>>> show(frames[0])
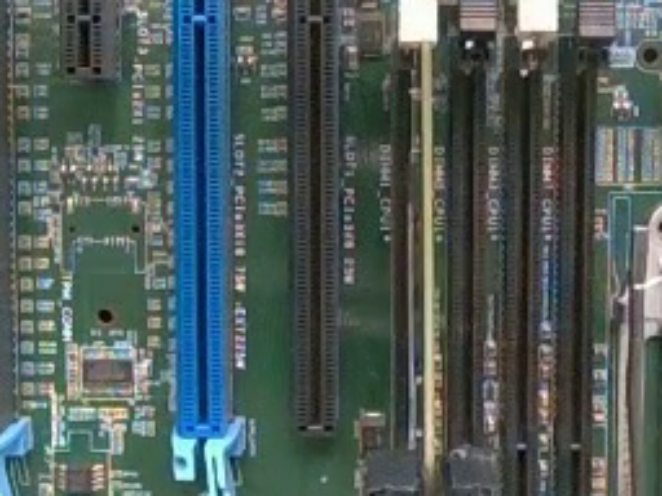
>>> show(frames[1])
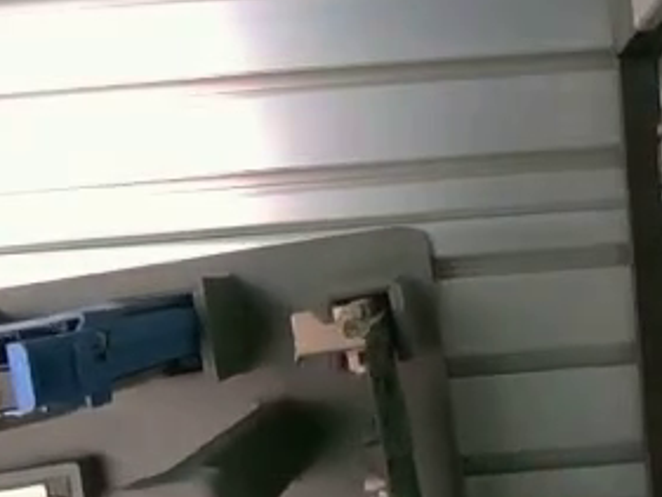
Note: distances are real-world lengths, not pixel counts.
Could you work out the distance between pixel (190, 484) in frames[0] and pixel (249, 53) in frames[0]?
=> about 0.083 m
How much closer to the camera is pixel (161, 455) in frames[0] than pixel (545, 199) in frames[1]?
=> 0.164 m
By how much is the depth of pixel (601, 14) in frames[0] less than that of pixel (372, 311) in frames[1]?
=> 0.151 m
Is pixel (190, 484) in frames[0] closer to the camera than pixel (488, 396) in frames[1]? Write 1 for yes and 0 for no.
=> 1
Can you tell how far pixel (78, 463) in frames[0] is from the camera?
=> about 0.201 m
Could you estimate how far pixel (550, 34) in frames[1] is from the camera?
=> about 0.364 m
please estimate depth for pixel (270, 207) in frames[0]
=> about 0.193 m
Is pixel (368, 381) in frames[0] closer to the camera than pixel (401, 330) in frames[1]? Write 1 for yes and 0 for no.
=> 1
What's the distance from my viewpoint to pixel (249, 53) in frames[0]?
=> about 0.189 m
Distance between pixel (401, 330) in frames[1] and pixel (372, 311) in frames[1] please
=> about 0.019 m
